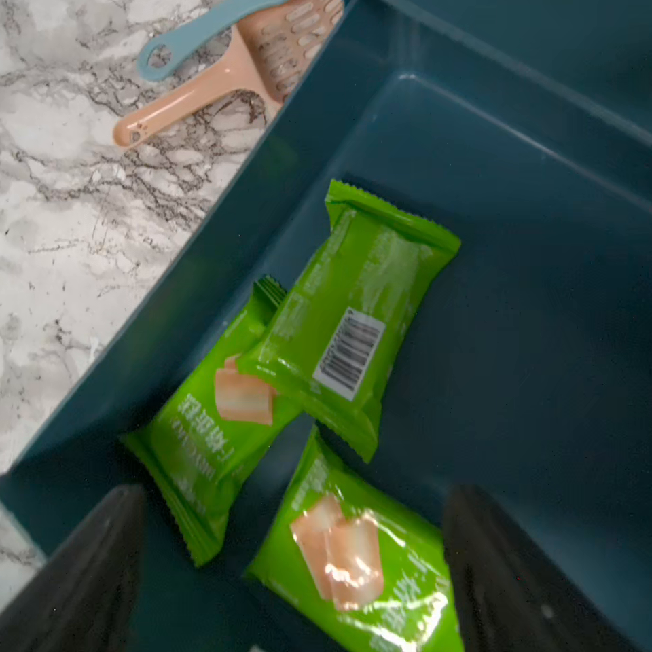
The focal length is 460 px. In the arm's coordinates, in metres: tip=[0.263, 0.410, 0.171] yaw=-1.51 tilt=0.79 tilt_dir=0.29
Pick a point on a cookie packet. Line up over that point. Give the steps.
Cookie packet: at (322, 355)
Going straight down, the gripper lands at: (328, 477)
Gap right in the image ~ 0.001 m
Gap up in the image ~ 0.037 m
Image right, in the arm's axes = (cos(yaw), sin(yaw)) = (cos(-1.51), sin(-1.51)) = (0.061, -0.998)
Image up, in the arm's axes = (-sin(yaw), cos(yaw)) = (0.998, 0.061)
Move = gap right * image right + gap up * image up = 0.001 * (0.061, -0.998) + 0.037 * (0.998, 0.061) = (0.037, 0.001) m
New position = tip + move = (0.263, 0.410) + (0.037, 0.001) = (0.300, 0.411) m
Length of the move = sqrt(0.037**2 + 0.001**2) = 0.037 m
Lined up before moving (within 0.02 m)? 0.037 >= 0.02, so no
